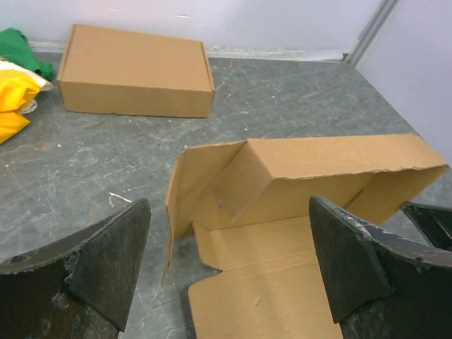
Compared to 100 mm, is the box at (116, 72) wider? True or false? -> True
